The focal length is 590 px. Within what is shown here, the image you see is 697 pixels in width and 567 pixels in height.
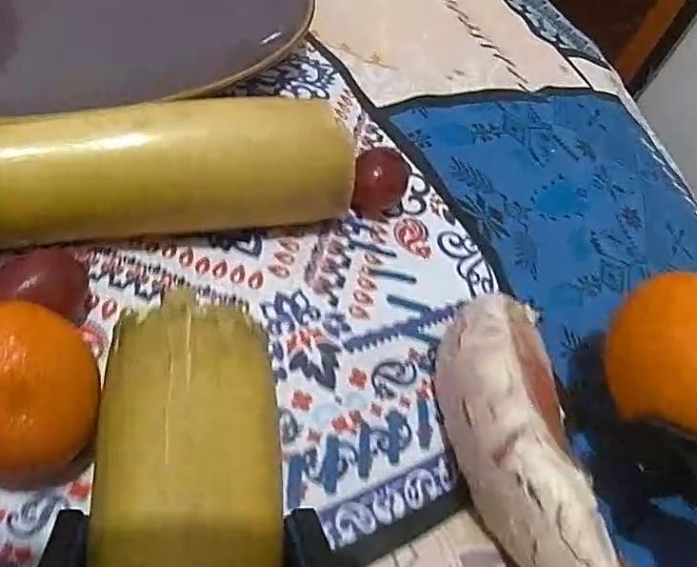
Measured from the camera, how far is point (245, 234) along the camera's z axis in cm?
16.2

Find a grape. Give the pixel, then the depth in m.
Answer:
[35, 279], 0.120 m

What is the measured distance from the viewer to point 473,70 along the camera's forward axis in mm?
267

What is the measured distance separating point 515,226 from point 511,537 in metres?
0.12

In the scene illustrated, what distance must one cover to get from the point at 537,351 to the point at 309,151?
3.26 inches

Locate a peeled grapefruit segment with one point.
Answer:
[535,489]

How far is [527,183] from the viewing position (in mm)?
236

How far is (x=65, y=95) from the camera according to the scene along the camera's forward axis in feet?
0.54

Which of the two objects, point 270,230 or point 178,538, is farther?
point 270,230

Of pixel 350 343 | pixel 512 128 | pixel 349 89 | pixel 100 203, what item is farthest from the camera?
pixel 512 128

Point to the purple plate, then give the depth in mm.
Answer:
[69, 12], 194 mm

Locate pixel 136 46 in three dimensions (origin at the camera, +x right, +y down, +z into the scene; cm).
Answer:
(-7.1, -8.9, 19.2)

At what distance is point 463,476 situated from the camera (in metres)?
0.14

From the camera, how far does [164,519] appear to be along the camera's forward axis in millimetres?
87

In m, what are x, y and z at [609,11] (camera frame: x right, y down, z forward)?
(0.903, -0.895, 1.640)

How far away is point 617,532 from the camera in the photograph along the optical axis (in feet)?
0.51

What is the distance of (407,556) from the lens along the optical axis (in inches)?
4.96

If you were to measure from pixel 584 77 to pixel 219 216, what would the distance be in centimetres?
27.0

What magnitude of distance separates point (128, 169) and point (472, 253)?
0.374 feet

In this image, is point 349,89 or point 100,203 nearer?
point 100,203
